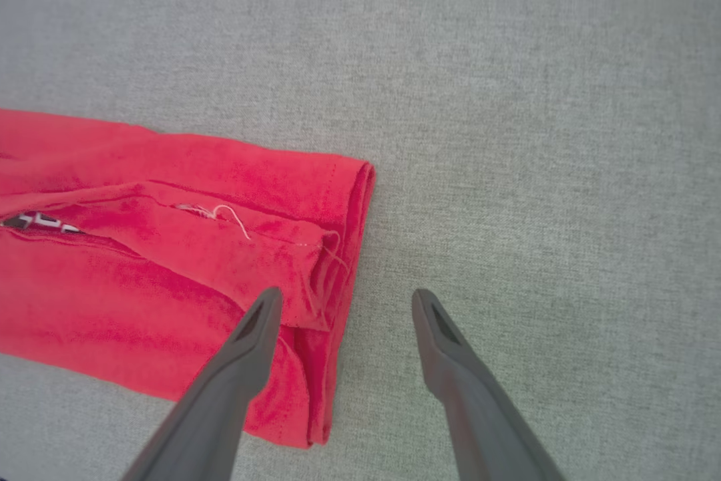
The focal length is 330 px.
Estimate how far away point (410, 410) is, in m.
0.140
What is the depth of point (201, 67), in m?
0.181
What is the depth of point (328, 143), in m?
0.160
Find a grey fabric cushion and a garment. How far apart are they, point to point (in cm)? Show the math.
Grey fabric cushion: pixel (557, 124), depth ≈ 14.4 cm
Garment: pixel (124, 229), depth ≈ 16.2 cm
Gap across the image ≈ 20.8 cm
Depth gap = 16.2 - 14.4 = 1.8 cm
Straight-line distance = √(gap across the image² + depth gap²) = √(20.8² + 1.8²) = 20.9 cm
